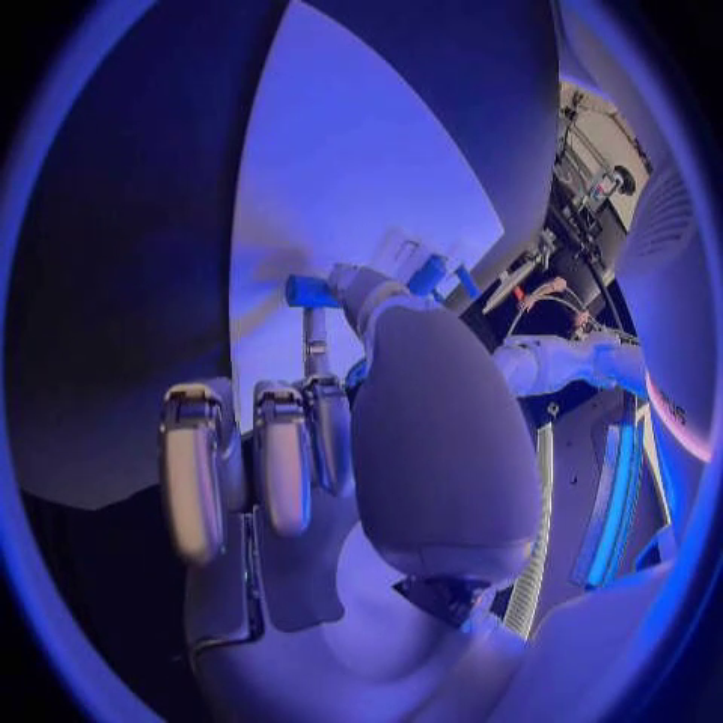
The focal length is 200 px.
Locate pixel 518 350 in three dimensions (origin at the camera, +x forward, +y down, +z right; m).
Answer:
(0.364, -0.018, 0.357)

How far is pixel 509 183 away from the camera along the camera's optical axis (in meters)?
0.163

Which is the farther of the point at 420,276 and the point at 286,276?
the point at 420,276

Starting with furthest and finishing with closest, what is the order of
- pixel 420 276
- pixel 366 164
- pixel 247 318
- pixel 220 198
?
pixel 420 276, pixel 247 318, pixel 366 164, pixel 220 198

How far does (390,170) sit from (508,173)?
173mm

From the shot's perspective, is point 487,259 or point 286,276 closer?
point 286,276

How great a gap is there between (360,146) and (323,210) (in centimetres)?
3.3

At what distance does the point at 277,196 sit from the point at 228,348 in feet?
0.330

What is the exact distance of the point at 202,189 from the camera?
0.178ft

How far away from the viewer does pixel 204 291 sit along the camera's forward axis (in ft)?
0.292

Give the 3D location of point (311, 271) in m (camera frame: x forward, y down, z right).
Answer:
(0.129, -0.047, -0.030)

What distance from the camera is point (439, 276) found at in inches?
6.68

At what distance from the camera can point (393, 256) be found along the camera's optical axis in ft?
0.483

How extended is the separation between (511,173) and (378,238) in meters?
0.184

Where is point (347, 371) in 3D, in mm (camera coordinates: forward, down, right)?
(377, 16, -18)

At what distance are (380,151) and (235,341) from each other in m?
0.134

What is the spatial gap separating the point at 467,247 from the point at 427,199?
0.494 feet

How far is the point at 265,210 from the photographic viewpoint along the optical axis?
0.256 ft

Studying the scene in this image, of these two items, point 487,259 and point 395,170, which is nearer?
point 395,170

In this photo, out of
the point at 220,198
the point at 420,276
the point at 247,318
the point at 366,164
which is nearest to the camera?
the point at 220,198

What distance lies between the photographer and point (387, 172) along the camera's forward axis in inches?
3.82

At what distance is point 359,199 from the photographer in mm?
104

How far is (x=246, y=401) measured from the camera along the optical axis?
21.3 centimetres
